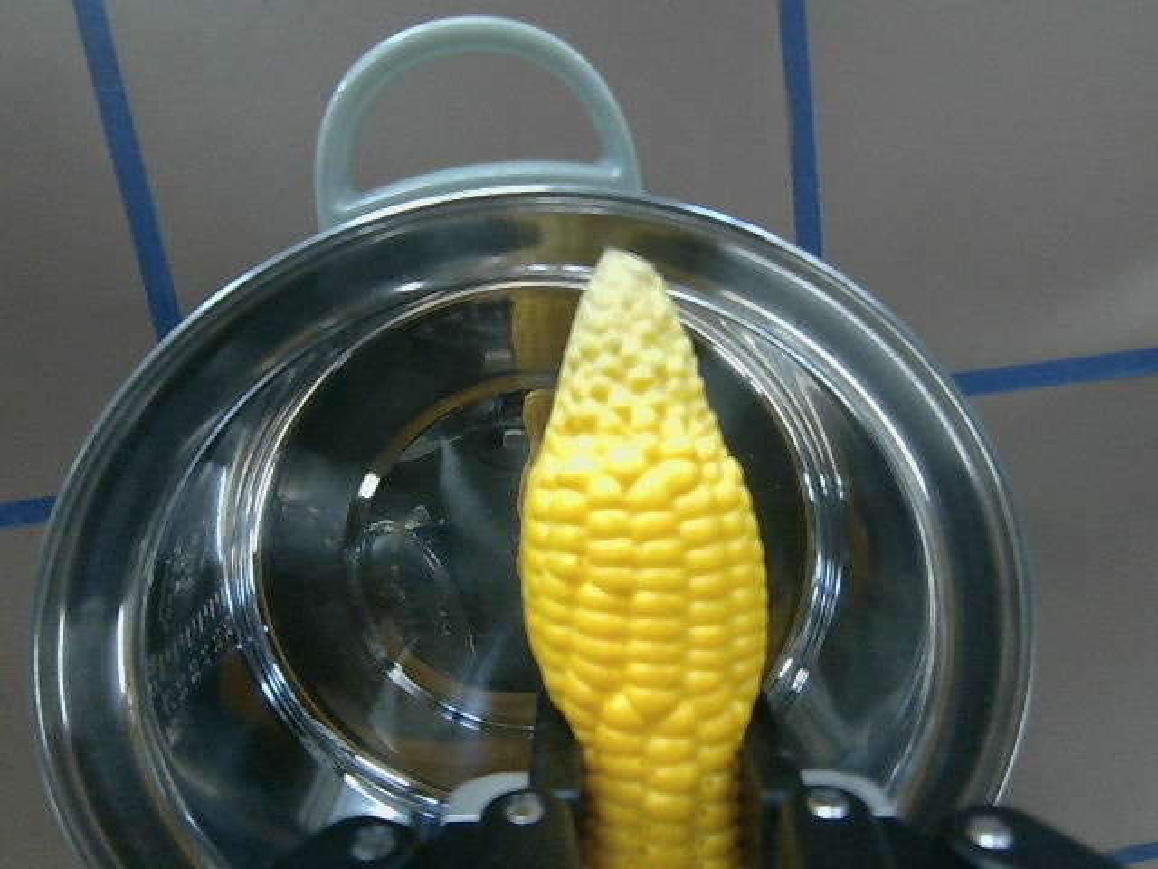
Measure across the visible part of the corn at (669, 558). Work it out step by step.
Real size ≈ 3.9 cm
Opposite edges: (520, 560), (762, 557)
Apparent size = √((762 − 520)² + (560 − 557)²) = 242 px
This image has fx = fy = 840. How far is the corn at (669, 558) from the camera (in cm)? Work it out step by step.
Distance from the camera = focal length × real size / apparent size = 840 × 3.9 / 242 = 13.5 cm
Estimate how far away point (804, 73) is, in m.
0.302
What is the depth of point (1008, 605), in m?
0.207
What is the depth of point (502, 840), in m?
0.107
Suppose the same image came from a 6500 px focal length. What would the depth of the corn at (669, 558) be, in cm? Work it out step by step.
Distance from the camera = focal length × real size / apparent size = 6500 × 3.9 / 242 = 104.8 cm
